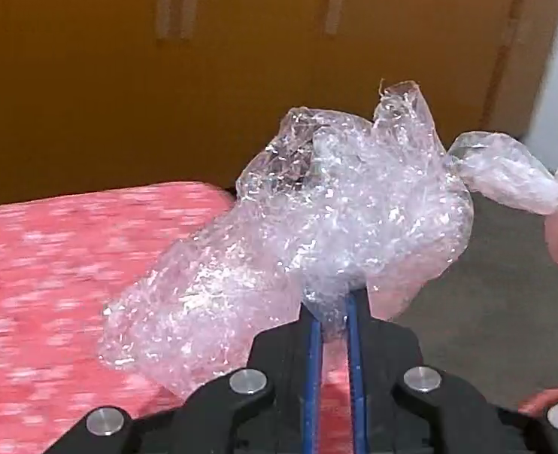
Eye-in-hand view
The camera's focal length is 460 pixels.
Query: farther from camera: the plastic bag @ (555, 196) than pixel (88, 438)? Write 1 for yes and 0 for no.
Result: 1
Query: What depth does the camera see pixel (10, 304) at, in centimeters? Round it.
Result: 30 cm
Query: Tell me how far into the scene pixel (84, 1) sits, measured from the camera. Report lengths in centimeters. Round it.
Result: 82 cm
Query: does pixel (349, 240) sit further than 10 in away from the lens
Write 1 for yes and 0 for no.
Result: 0
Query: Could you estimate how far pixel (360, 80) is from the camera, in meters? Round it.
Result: 1.25 m
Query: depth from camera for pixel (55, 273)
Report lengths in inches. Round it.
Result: 13 in
